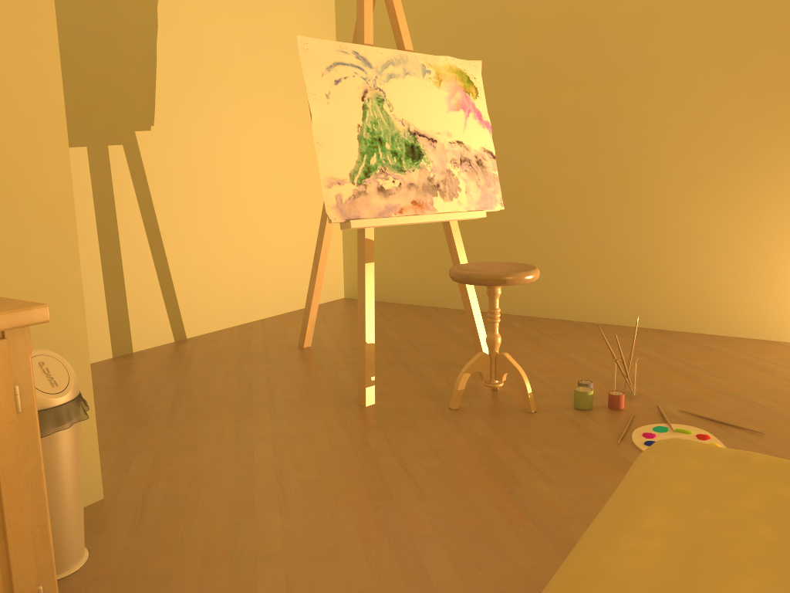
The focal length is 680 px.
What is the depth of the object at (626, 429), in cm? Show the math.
Edge pixels: (634, 414), (618, 444)
True span ~ 12.2 cm
Span in the image = sqrt((634 - 618)**2 + (444 - 414)**2) = 34 px
Depth = focal length * true span / span in the image = 680 * 12.2 / 34 = 244.0 cm
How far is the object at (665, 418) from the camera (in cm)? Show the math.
Edge pixels: (657, 405), (674, 432)
True span ~ 11.6 cm
Span in the image = sqrt((674 - 657)**2 + (432 - 405)**2) = 32 px
Depth = focal length * true span / span in the image = 680 * 11.6 / 32 = 246.5 cm
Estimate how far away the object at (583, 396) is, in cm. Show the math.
Edge pixels: (583, 386), (583, 410)
True span ~ 9.3 cm
Span in the image = 410 - 386 = 24 px
Depth = focal length * true span / span in the image = 680 * 9.3 / 24 = 263.5 cm
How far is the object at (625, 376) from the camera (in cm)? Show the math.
Edge pixels: (636, 359), (634, 395)
True span ~ 15.0 cm
Span in the image = sqrt((636 - 634)**2 + (395 - 359)**2) = 36 px
Depth = focal length * true span / span in the image = 680 * 15.0 / 36 = 283.3 cm
